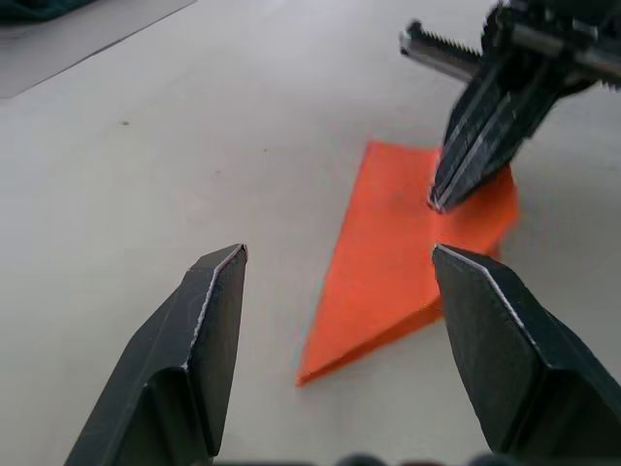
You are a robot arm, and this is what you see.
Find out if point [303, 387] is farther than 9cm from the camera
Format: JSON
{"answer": true}
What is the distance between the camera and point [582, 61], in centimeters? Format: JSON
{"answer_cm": 13.6}
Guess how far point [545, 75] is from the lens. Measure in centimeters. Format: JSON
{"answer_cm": 14.2}
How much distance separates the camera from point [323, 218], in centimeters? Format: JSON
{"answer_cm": 17.8}
